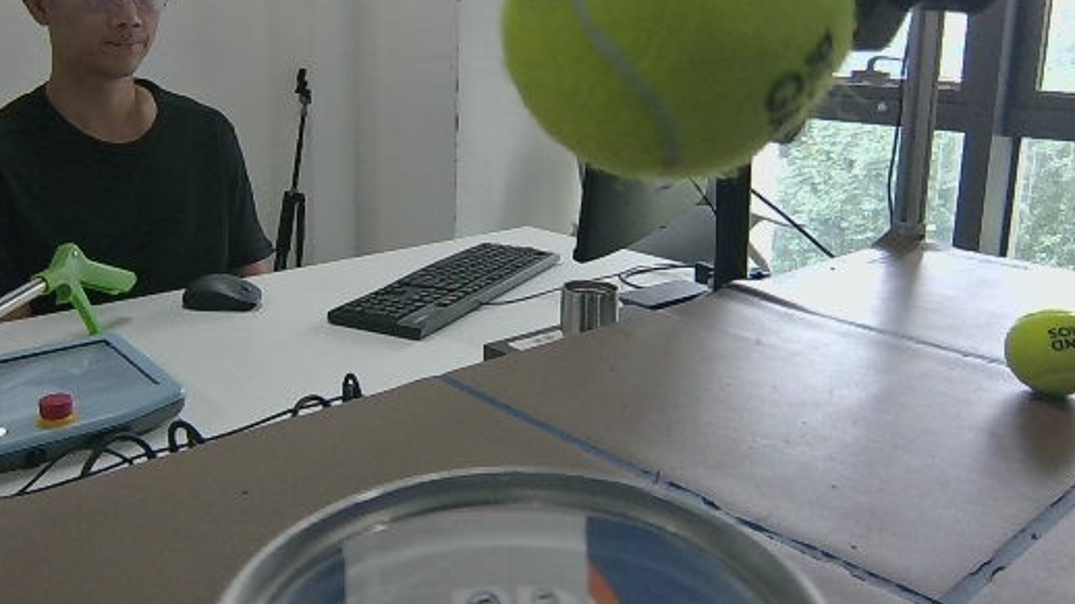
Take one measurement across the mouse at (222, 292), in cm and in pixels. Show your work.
True size ≈ 10.1 cm
Opposite edges: (185, 291), (262, 295)
Size in pixels = √((262 - 185)² + (295 - 291)²) = 77 px
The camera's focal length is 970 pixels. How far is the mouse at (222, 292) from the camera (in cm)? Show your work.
Depth = focal length · true size / size in pixels = 970 · 10.1 / 77 = 127.2 cm
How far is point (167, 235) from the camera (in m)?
1.422
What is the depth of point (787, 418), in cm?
71.2
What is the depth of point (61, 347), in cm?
105.4
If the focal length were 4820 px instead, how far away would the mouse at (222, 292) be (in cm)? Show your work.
Depth = focal length · true size / size in pixels = 4820 · 10.1 / 77 = 632.2 cm
